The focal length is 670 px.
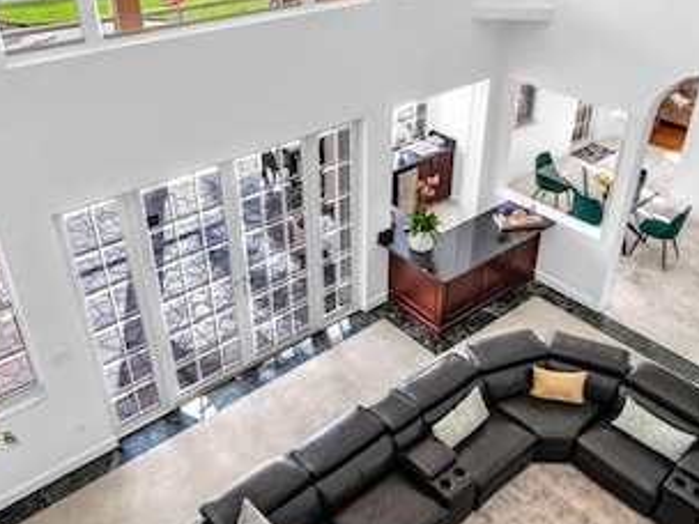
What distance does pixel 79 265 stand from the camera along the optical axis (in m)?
5.60

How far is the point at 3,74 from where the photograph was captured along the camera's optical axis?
4.41 meters

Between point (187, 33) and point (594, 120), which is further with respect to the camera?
point (594, 120)

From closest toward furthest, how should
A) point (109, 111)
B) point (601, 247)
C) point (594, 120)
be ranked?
point (109, 111) < point (601, 247) < point (594, 120)

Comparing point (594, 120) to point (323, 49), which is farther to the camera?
point (594, 120)

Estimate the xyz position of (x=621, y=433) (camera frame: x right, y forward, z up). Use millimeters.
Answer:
(2408, 5859, -1494)

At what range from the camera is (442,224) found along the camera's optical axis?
371 inches

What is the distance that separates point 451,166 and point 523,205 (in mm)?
1871

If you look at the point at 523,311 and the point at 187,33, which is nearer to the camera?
the point at 187,33

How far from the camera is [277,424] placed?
6.54 metres

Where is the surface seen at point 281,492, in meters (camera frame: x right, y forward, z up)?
(-0.48, 4.96, -1.66)

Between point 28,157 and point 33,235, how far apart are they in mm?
612

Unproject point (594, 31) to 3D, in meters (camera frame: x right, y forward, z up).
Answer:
(2.59, 6.80, 2.45)

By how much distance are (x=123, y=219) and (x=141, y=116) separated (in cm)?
95

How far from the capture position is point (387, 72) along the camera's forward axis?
21.8ft

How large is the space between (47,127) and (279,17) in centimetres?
207

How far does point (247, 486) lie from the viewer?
4.94 metres

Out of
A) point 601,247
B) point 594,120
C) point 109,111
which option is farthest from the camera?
point 594,120

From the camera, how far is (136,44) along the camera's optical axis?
16.0 feet

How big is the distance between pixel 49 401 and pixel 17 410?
25cm

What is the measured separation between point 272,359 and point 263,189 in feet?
6.33

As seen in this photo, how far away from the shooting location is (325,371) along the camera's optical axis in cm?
713

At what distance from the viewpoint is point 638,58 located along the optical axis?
258 inches
